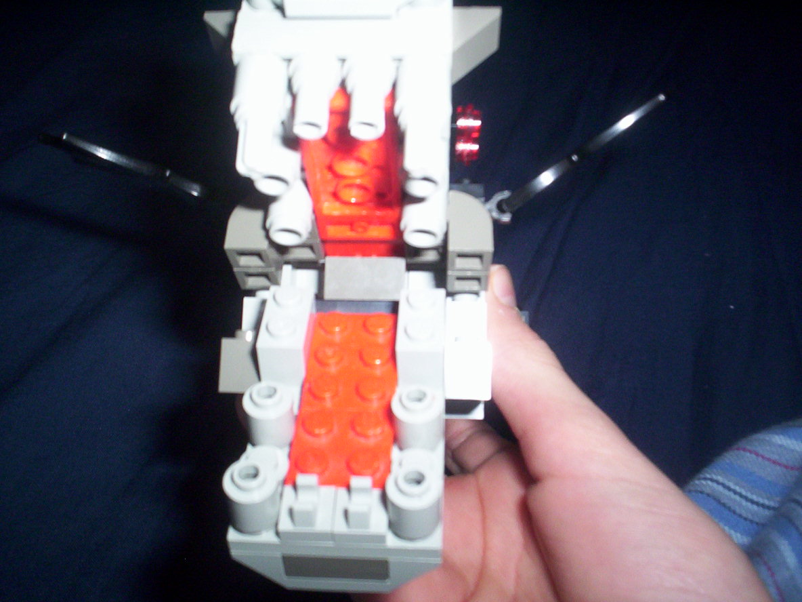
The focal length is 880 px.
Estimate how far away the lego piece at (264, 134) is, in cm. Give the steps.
Edge pixels: (258, 55), (272, 196)
Actual span ≈ 2.1 cm
Span in the image = √((272 − 258)² + (196 − 55)²) = 142 px
Depth = focal length × actual span / span in the image = 880 × 2.1 / 142 = 13.0 cm
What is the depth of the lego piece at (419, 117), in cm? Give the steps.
Edge pixels: (422, 52), (422, 199)
Actual span ≈ 2.1 cm
Span in the image = 199 − 52 = 147 px
Depth = focal length × actual span / span in the image = 880 × 2.1 / 147 = 12.6 cm
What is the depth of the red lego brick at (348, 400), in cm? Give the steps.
Edge pixels: (360, 313), (336, 486)
Actual span ≈ 3.0 cm
Span in the image = √((360 − 336)² + (486 − 313)²) = 175 px
Depth = focal length × actual span / span in the image = 880 × 3.0 / 175 = 15.1 cm
